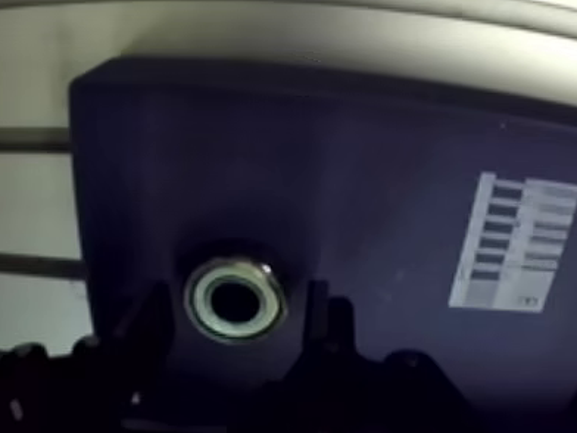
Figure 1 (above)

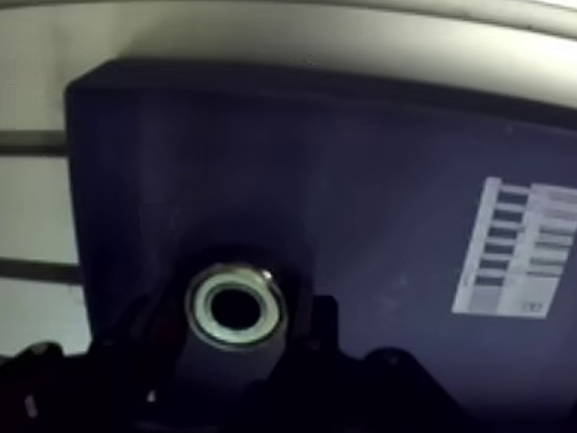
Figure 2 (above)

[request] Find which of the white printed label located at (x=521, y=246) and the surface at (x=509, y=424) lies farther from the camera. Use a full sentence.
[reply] Of the white printed label located at (x=521, y=246) and the surface at (x=509, y=424), the camera is farther from the surface at (x=509, y=424).
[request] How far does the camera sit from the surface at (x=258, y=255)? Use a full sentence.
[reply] The distance from the camera to the surface at (x=258, y=255) comes out to 17.6 centimetres.
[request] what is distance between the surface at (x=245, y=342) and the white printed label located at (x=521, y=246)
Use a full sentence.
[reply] The vector from the surface at (x=245, y=342) to the white printed label located at (x=521, y=246) has a length of 9.5 centimetres.
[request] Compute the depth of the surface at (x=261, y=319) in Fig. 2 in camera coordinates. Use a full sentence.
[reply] In camera coordinates, the surface at (x=261, y=319) in Fig. 2 has a depth of 17.6 centimetres.
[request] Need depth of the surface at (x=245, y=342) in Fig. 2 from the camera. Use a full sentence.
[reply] The camera is separated from the surface at (x=245, y=342) in Fig. 2 by 17.9 centimetres.
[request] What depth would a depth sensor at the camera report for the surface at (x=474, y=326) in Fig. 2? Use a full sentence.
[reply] The range from the camera to the surface at (x=474, y=326) in Fig. 2 is 18.7 centimetres.
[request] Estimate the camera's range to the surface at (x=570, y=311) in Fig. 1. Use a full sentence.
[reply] From where the picture was taken, the surface at (x=570, y=311) in Fig. 1 is about 18.5 centimetres away.
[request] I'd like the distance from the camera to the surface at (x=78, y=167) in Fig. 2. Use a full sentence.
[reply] Along the camera's viewing axis, the surface at (x=78, y=167) in Fig. 2 is 14.1 centimetres out.
